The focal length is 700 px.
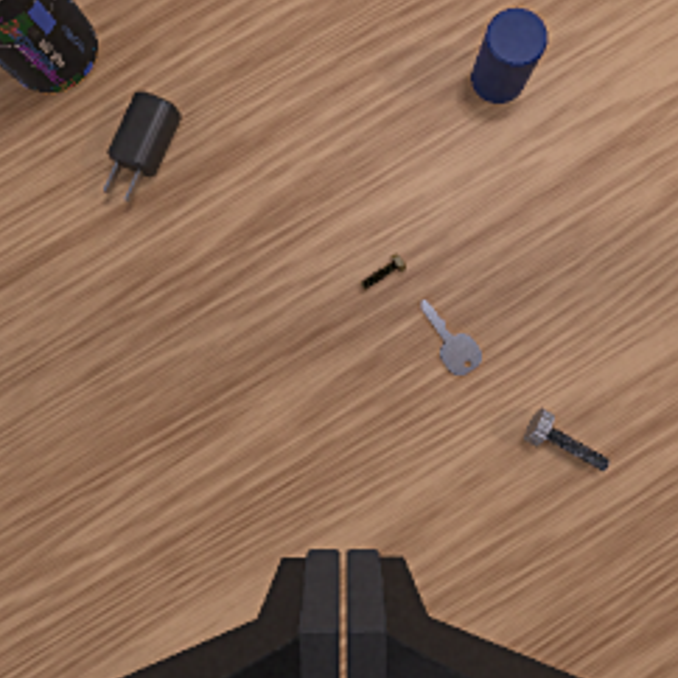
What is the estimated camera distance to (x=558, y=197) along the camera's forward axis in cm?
38.3

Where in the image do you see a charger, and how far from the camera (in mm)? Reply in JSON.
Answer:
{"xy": [141, 138], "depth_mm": 368}

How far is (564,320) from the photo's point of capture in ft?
1.245

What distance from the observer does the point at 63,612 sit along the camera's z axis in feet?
1.252

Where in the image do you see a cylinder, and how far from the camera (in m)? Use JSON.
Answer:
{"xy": [508, 54], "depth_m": 0.336}

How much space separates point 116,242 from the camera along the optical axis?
39.0cm

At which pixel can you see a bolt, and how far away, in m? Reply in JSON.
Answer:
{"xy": [385, 270], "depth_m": 0.377}

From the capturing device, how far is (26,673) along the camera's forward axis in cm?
38.1

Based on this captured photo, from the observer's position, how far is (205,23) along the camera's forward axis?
0.395 m

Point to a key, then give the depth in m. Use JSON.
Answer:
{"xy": [455, 346], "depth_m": 0.378}
